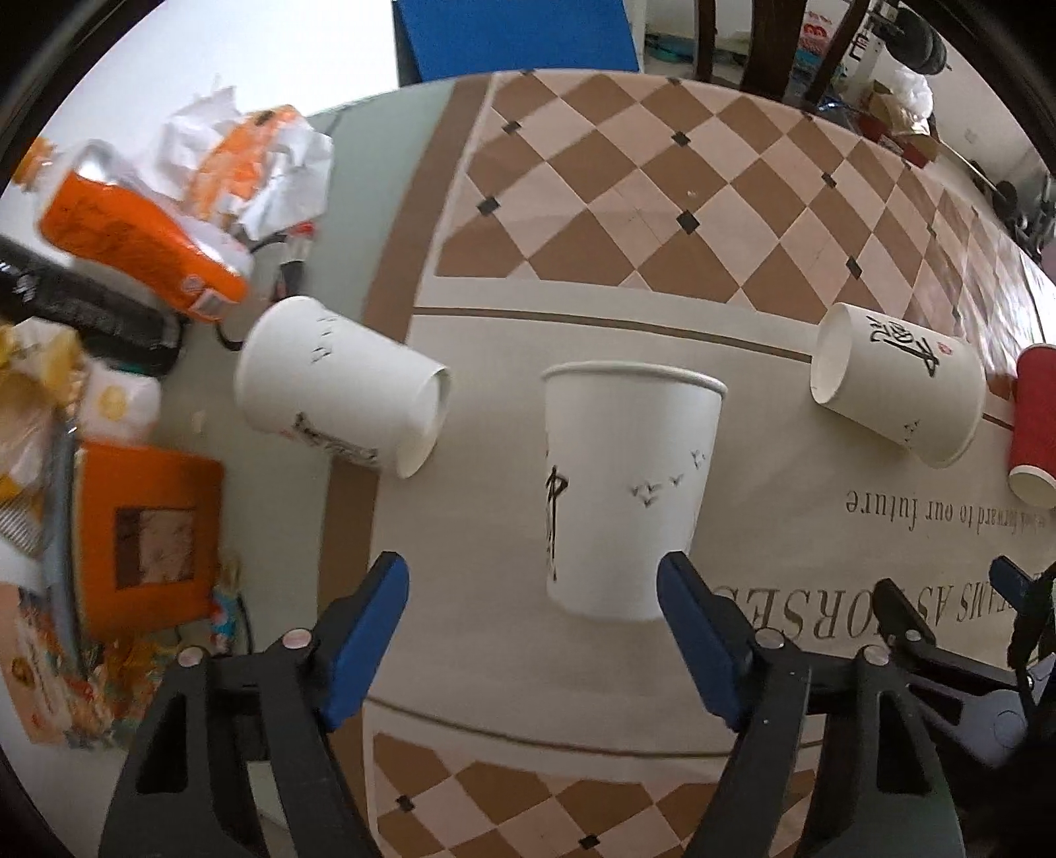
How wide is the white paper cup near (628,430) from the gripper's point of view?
~0.058m.
